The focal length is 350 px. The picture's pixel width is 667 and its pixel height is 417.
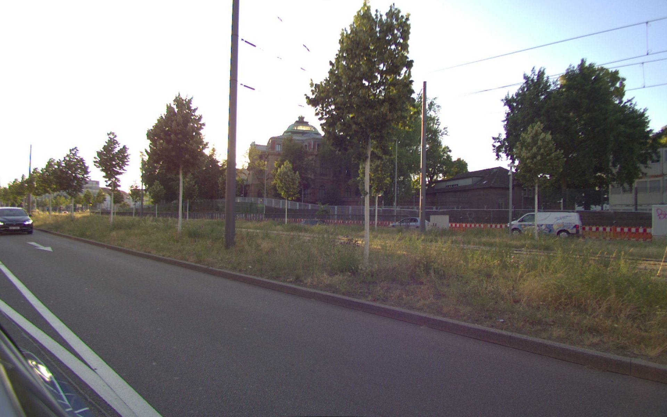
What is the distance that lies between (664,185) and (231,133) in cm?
4247

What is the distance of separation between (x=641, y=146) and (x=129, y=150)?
39209 millimetres

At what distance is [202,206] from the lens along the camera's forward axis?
74227mm

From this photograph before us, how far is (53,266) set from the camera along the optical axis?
360 inches

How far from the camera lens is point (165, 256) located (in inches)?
396

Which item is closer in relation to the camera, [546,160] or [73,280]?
[73,280]

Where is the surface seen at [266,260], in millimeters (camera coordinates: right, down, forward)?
(-1526, 1271, 8601)

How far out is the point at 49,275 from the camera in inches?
316

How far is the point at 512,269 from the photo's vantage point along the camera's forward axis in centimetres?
805

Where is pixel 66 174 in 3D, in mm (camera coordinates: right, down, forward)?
(-20944, -2544, 27734)

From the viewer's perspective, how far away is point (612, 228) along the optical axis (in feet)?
80.0

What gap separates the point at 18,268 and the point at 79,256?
2282 millimetres

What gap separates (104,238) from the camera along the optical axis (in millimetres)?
15477

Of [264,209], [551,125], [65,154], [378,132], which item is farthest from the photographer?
[264,209]

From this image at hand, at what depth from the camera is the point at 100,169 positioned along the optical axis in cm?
2072

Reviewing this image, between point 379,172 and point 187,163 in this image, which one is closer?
point 187,163

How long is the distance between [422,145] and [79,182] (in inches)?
1062

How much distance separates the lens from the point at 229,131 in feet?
39.1

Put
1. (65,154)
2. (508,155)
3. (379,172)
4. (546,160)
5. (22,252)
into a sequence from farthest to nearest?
1. (508,155)
2. (65,154)
3. (379,172)
4. (546,160)
5. (22,252)

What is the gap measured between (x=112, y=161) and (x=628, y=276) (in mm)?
24214

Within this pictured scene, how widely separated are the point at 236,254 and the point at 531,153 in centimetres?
1545

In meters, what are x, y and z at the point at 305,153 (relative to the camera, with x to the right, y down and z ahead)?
(-4.90, -11.45, 76.02)

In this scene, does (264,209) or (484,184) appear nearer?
(264,209)
